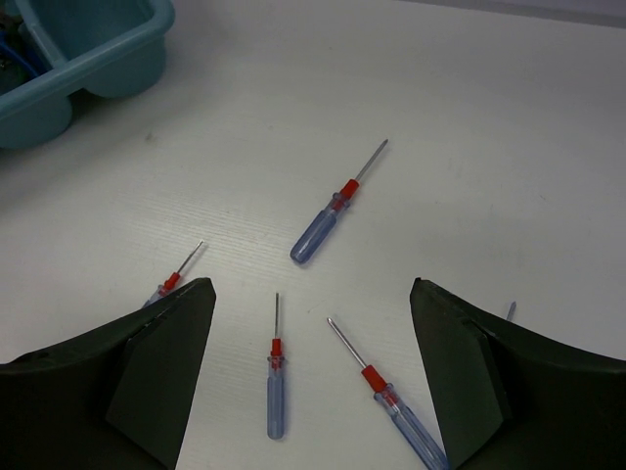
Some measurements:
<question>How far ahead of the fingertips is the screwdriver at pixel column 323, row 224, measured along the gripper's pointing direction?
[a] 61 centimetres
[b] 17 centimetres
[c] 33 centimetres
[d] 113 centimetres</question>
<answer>b</answer>
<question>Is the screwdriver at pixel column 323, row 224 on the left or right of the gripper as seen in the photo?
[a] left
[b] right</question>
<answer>b</answer>
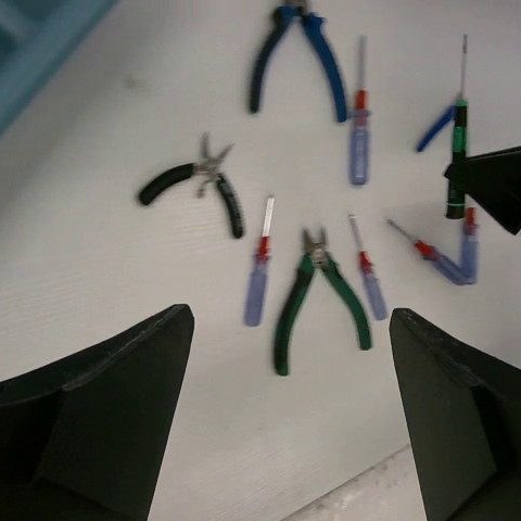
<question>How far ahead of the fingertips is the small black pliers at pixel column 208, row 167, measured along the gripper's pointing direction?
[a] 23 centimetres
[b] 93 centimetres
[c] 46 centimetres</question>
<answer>a</answer>
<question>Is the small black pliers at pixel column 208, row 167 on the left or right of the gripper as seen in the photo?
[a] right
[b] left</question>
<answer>b</answer>
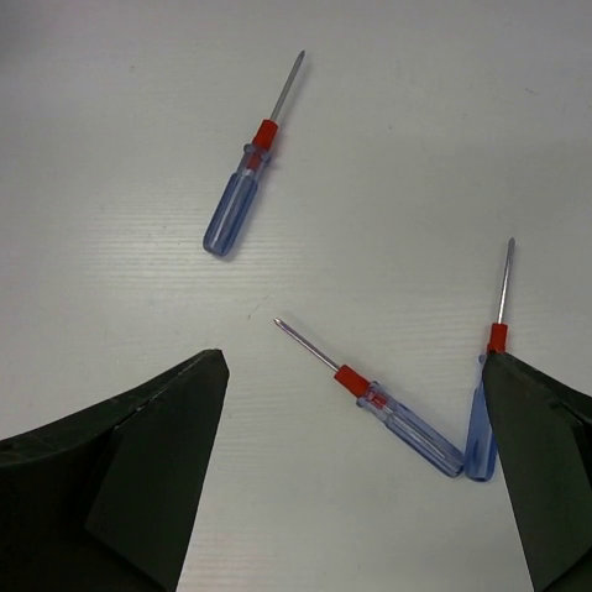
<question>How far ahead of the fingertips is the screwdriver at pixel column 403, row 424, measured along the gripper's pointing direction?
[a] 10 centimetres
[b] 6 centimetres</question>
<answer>b</answer>
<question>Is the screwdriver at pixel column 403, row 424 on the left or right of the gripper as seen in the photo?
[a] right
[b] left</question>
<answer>a</answer>
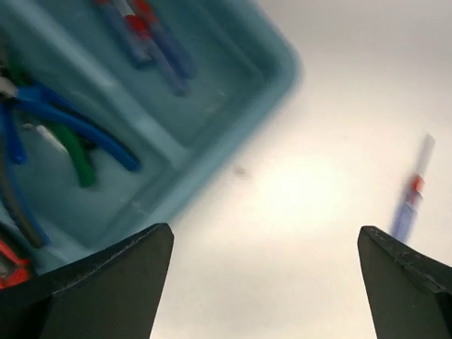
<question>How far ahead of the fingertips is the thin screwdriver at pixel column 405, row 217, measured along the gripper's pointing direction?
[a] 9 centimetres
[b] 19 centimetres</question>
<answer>b</answer>
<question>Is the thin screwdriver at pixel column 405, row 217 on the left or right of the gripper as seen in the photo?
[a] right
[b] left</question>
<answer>a</answer>
